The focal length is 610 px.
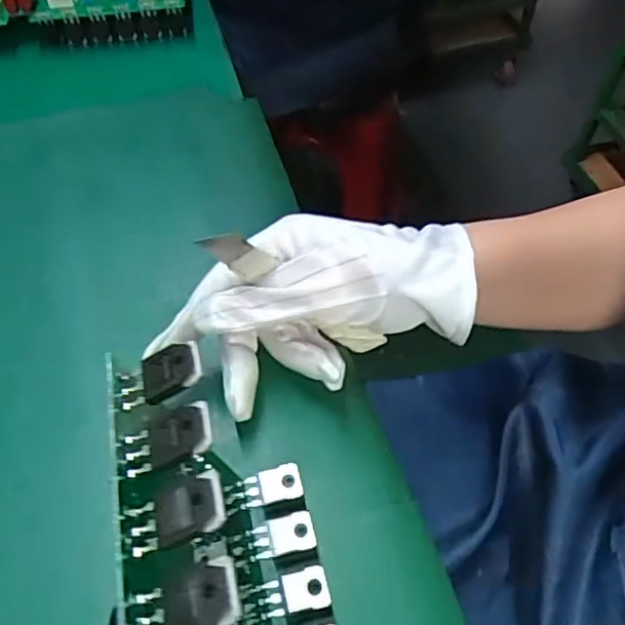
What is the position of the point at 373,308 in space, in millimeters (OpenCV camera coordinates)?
(29, -2, 296)

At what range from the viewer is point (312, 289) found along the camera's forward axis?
0.285 meters

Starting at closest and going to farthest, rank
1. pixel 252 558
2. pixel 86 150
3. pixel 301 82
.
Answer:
pixel 252 558
pixel 86 150
pixel 301 82

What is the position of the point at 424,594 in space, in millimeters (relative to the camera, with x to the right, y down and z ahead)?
(47, 119, 267)

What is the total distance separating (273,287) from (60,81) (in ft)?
1.129

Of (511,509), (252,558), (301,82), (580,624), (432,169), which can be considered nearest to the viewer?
(252,558)

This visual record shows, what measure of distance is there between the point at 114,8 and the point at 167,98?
0.339 ft

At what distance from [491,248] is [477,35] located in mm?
1497

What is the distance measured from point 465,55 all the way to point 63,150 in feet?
4.702

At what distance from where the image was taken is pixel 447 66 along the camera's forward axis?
5.310 feet

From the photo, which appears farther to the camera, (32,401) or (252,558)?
(32,401)

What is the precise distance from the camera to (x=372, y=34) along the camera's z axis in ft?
2.729

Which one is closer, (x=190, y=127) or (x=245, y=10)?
(x=190, y=127)

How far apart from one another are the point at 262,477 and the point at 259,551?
0.032m

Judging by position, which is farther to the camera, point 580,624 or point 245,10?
point 245,10

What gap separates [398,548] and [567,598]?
0.454ft

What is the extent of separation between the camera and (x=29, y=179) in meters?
0.440

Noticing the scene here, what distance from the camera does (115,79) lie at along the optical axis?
506mm

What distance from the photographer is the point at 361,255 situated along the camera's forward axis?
290 mm

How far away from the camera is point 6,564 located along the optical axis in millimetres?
274

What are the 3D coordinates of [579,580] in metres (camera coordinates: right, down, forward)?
(0.147, 0.147, 0.351)

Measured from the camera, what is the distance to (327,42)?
0.798 metres

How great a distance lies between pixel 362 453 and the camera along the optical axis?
0.305 meters
